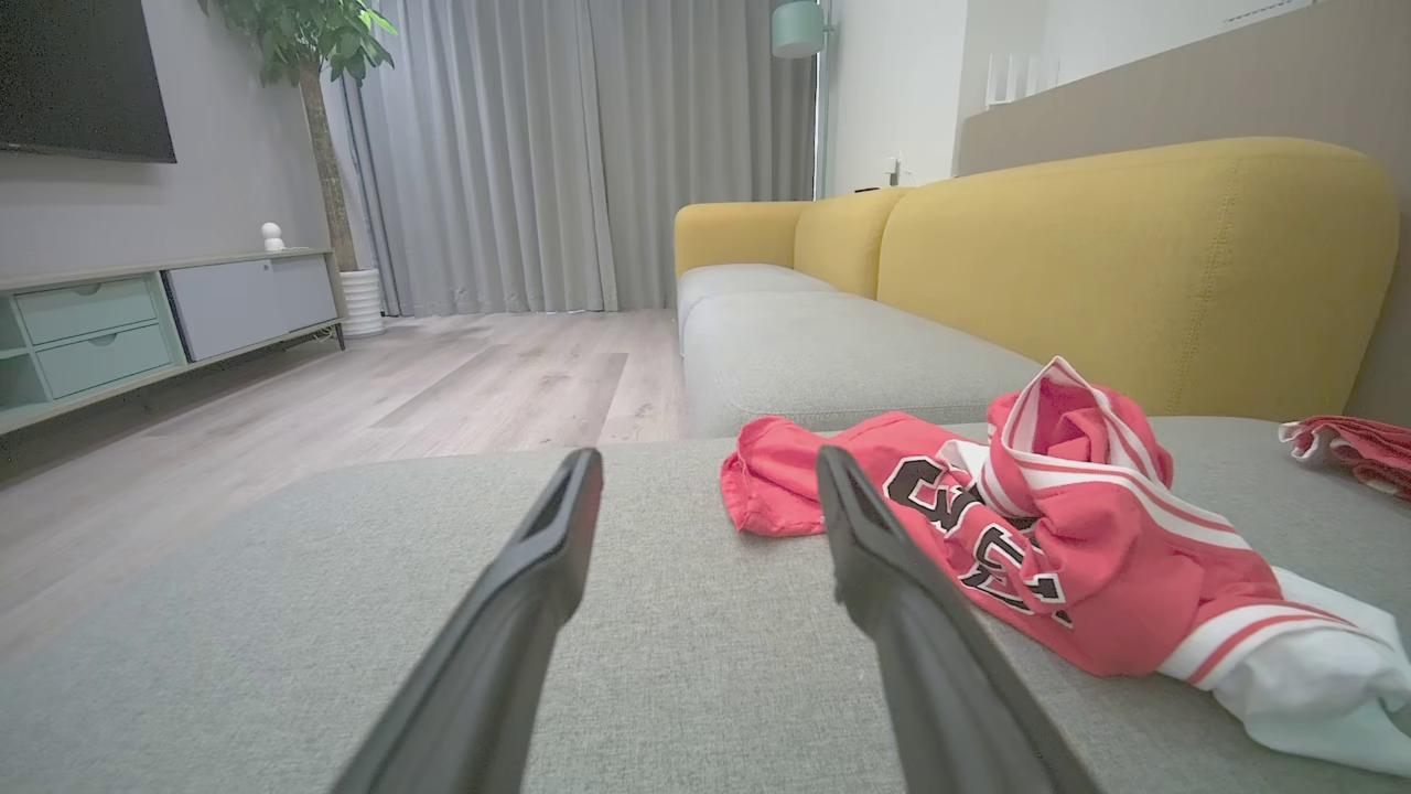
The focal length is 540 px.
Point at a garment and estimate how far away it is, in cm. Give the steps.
Location: (1045, 516)
Opposite edges: (1054, 649), (1146, 423)
Apparent span = sqrt((1146 - 1054)**2 + (649 - 423)**2) = 244 px
Physical span ~ 11.6 cm
Depth = focal length * physical span / apparent span = 540 * 11.6 / 244 = 25.7 cm
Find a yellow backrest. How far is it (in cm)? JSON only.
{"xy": [1177, 266], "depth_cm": 67.2}
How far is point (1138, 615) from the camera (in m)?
0.211
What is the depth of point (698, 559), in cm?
31.0
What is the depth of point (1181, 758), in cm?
19.5
